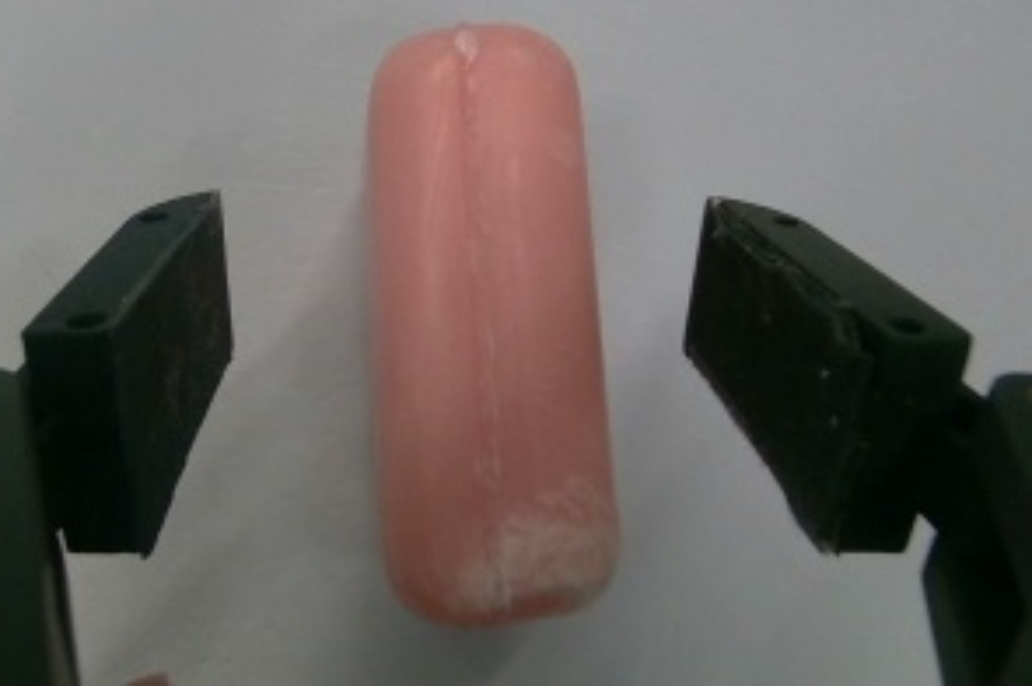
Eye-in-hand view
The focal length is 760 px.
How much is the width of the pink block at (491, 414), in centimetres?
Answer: 2.8cm
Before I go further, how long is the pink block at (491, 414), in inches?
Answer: 2.9in
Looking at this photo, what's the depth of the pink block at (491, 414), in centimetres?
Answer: 9.0cm
